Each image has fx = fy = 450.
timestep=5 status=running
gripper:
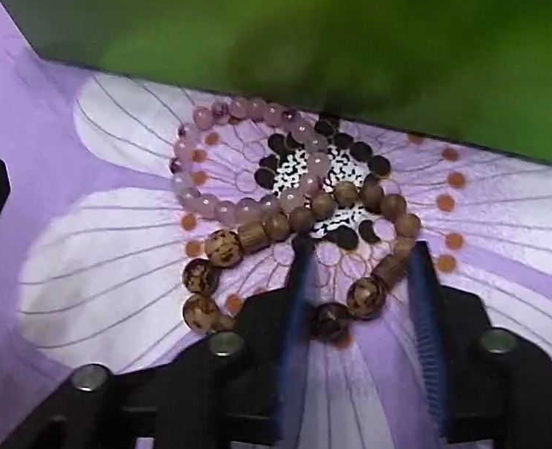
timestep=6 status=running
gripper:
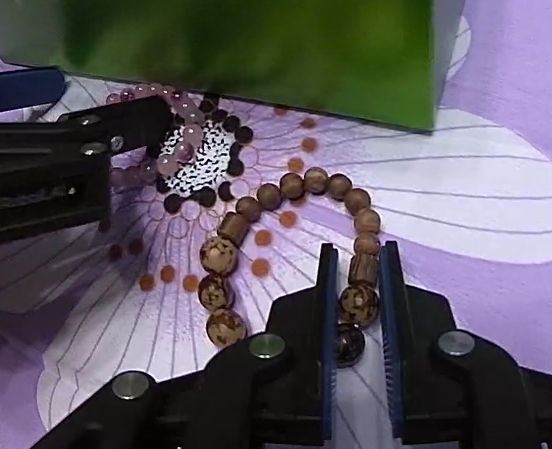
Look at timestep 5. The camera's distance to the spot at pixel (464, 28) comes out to 3.8 inches.
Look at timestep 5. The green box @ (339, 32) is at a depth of 4.7 inches.
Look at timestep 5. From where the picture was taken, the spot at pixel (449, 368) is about 3.0 inches away.
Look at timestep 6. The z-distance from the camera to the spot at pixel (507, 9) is 6.5 inches.
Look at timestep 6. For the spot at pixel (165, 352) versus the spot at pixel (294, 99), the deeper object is the spot at pixel (294, 99).
